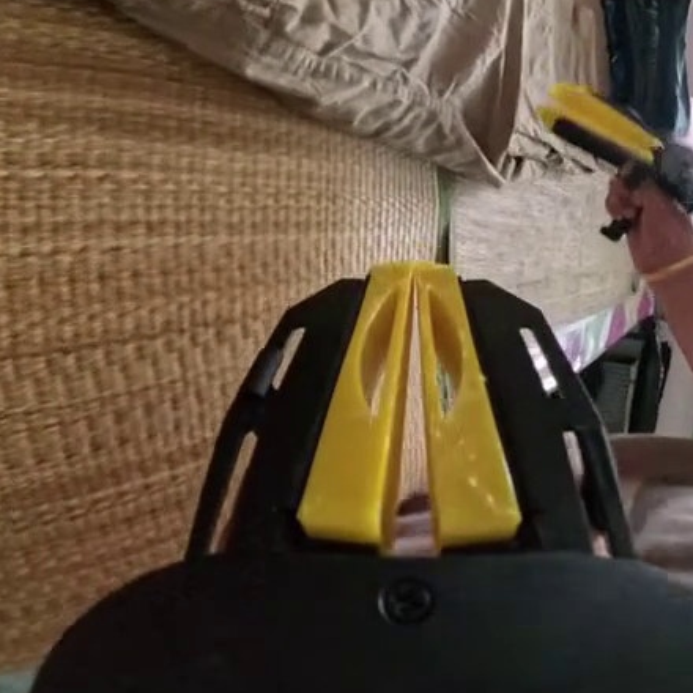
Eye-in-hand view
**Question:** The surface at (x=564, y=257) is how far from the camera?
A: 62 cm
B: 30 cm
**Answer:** A

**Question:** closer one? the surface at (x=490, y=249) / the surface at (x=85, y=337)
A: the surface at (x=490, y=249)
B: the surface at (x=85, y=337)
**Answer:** B

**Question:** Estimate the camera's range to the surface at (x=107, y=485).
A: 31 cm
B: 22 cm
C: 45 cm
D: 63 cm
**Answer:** B

